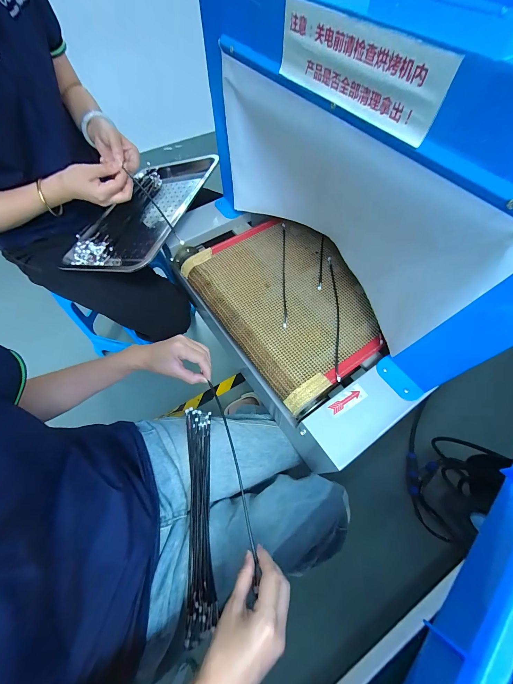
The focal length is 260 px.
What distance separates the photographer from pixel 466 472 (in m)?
0.751

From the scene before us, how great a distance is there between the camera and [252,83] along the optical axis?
1.306 feet

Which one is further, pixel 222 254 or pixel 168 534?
pixel 222 254

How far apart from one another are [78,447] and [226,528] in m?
0.256

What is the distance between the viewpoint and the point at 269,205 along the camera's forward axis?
54.2 cm

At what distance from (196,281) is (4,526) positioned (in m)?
0.444

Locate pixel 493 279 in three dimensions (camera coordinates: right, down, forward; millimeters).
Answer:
(234, -61, 255)

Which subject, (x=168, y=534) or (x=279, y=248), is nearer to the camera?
(x=168, y=534)

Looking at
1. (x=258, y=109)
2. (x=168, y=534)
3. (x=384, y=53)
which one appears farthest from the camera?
(x=258, y=109)

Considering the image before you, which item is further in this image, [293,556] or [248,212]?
[248,212]

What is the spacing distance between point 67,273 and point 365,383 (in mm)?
694

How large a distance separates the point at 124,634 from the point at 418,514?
2.837ft

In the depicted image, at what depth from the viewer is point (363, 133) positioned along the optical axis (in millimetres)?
282

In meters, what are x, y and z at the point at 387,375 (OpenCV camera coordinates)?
(0.217, 0.056, 0.424)

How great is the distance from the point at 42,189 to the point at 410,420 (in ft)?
4.014

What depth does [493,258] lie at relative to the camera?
0.249 metres

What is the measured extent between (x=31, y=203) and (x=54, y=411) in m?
0.432

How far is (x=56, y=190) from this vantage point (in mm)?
528

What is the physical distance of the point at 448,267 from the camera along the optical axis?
0.982 feet

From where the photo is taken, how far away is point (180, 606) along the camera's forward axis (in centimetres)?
32.6

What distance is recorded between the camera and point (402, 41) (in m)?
0.226

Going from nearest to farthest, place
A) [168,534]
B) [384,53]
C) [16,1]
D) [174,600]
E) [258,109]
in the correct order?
[384,53], [174,600], [168,534], [258,109], [16,1]

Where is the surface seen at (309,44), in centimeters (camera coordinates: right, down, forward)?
(5.9, -32.7, 29.3)
